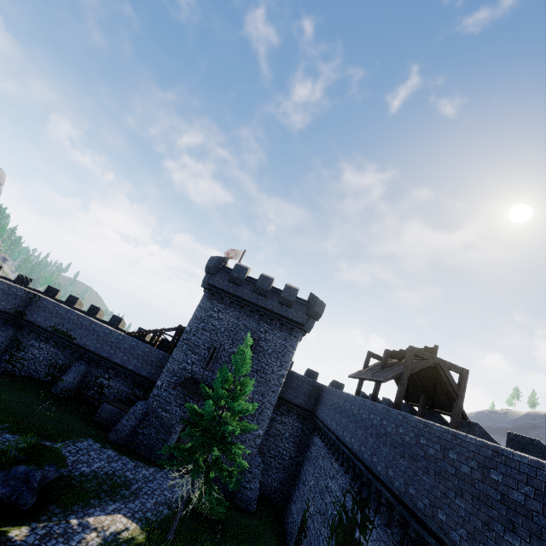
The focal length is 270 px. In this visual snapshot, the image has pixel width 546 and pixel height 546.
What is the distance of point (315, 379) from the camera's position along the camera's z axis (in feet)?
97.9

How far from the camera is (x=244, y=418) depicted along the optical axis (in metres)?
22.4

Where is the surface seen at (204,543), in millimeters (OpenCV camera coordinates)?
(-3638, 14348, 14461)

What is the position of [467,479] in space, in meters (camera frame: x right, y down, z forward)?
(4.90, 5.22, 6.89)

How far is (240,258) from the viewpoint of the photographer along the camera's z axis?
108ft

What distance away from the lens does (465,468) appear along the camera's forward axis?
707cm

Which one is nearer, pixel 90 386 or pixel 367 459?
pixel 367 459

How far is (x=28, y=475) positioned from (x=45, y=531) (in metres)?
2.31

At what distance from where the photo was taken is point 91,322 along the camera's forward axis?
27.4 meters

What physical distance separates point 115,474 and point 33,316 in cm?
1943

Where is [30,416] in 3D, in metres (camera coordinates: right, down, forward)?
(-16.74, 9.91, 18.83)

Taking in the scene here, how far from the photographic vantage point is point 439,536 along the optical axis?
22.7ft

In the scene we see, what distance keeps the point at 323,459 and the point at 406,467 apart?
1142cm

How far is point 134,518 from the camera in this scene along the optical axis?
14164 mm

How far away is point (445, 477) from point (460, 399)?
24.3ft

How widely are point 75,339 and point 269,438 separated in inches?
826

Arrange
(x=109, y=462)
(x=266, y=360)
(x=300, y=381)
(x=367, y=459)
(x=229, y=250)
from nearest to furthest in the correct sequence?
(x=367, y=459)
(x=109, y=462)
(x=266, y=360)
(x=300, y=381)
(x=229, y=250)

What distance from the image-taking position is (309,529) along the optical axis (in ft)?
53.9

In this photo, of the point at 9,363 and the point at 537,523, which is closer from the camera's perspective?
the point at 537,523

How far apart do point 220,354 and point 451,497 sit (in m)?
19.2

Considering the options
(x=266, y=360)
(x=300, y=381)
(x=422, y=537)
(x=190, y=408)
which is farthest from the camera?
(x=300, y=381)

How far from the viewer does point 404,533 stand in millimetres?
8820
